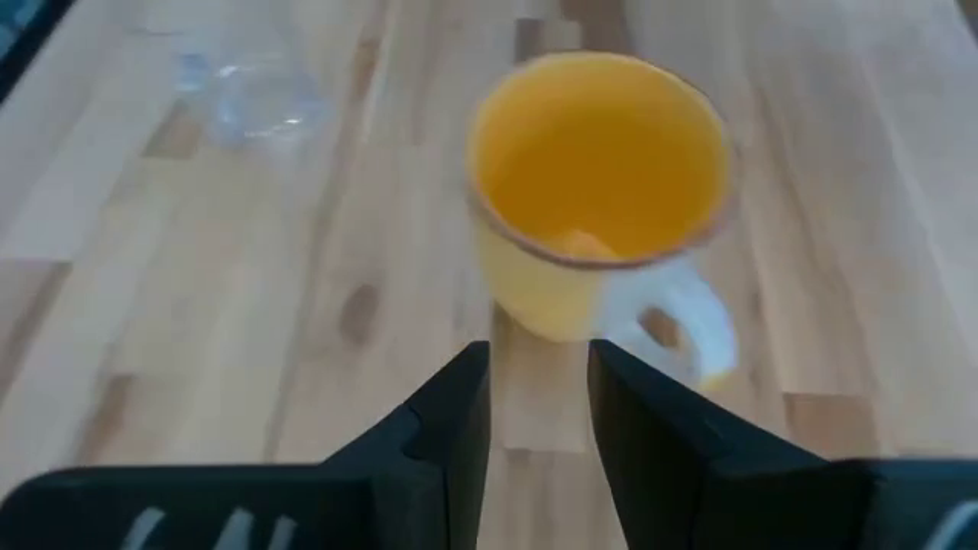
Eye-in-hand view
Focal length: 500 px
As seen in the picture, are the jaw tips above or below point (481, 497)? Above
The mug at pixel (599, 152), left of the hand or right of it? Right
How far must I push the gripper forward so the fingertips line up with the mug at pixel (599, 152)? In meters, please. 0.111 meters
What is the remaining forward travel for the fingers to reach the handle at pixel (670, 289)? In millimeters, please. 43 millimeters
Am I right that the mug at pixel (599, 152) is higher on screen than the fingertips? Yes
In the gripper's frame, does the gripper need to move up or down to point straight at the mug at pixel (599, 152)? Up
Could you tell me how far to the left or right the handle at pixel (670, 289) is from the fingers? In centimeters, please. 4.2 centimeters to the right
